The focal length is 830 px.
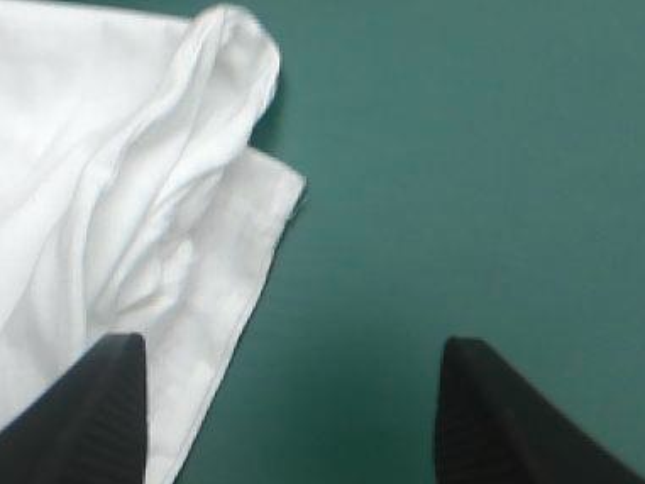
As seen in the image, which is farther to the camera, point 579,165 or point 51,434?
point 579,165

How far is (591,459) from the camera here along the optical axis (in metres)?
0.090

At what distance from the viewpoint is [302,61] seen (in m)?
0.297

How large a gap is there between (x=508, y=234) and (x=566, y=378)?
4.9 cm

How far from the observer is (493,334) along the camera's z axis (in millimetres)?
281

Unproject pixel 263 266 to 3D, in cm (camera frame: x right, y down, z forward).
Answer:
(-2.0, 0.8, 28.5)

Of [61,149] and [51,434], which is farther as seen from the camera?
[61,149]

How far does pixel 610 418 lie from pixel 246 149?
14.7 cm

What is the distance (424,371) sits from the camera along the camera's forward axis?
280 millimetres

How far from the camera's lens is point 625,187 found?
287 millimetres

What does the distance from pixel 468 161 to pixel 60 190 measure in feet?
0.449

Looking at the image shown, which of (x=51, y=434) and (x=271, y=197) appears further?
(x=271, y=197)

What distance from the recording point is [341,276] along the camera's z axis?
0.936 ft

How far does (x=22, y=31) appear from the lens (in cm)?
29.6

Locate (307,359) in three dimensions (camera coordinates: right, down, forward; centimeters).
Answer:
(-0.5, 3.9, 28.2)

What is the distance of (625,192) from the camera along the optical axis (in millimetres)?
286

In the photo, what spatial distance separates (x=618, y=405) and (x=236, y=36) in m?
0.174

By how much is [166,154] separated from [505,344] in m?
0.126

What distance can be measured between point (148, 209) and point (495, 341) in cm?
12.1

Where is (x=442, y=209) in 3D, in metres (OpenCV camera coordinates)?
(0.041, -0.011, 0.287)

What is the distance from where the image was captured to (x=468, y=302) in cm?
28.3
